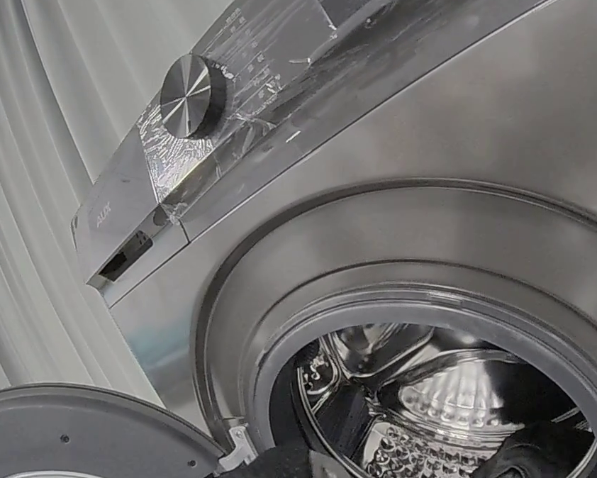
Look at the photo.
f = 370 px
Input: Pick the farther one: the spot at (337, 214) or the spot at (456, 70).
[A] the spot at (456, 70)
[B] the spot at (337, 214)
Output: B
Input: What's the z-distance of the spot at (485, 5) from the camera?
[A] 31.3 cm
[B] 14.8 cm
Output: B
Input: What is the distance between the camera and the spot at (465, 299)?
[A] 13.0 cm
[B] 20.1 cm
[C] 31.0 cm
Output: B
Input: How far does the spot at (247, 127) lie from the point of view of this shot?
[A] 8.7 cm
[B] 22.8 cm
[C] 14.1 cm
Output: B
